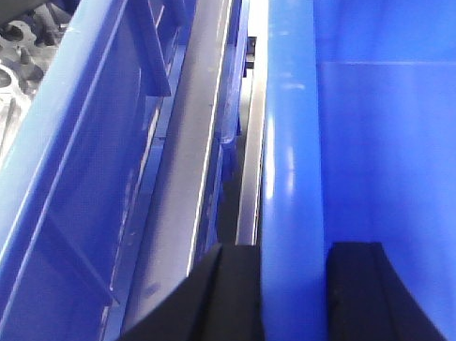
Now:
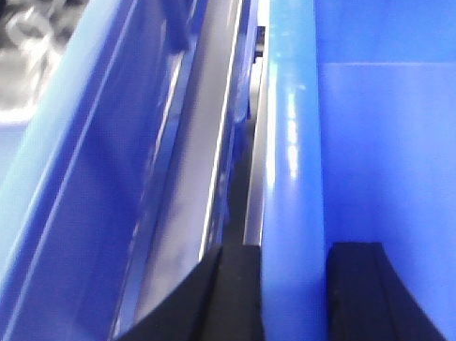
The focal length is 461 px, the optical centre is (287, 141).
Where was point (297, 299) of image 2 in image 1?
moved
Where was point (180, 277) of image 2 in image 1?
[176, 286]
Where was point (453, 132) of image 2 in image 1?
[451, 138]
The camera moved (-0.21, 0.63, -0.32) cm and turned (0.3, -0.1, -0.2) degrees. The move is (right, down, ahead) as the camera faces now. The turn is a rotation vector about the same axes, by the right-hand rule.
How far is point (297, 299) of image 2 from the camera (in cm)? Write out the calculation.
Same point in image 1: it moved, so can't triangulate
Depth by eye ≈ 9.4 cm
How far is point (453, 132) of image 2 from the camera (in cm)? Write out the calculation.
Same point in image 1: (451, 138)
Lens distortion: small
Without the rotation = (451, 138) rotated by (-0.3, 0.1, 0.2) degrees = (452, 141)
Shift in y = 141 − 132 = 9 px, too small to triangulate
Depth by eye ≈ 30.9 cm
